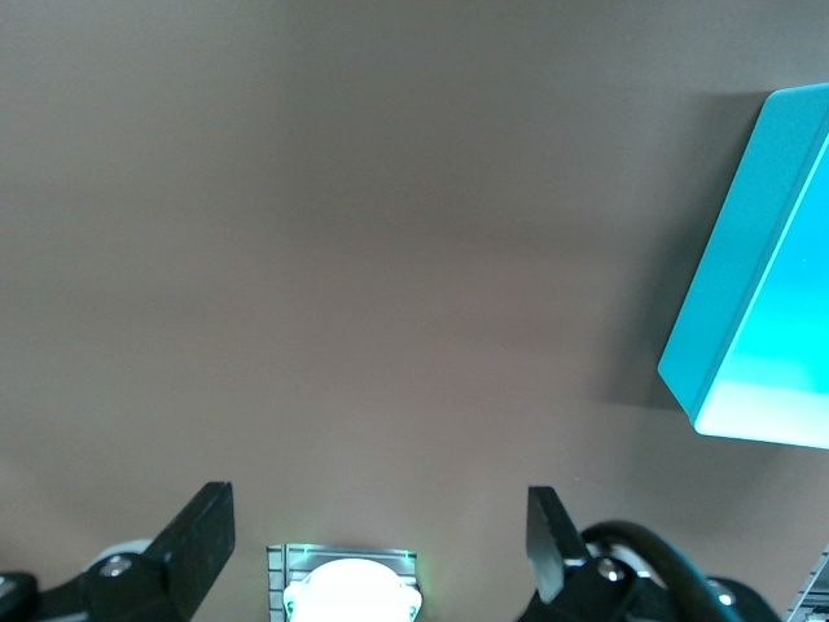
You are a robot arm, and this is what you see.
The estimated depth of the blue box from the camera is 564 millimetres.
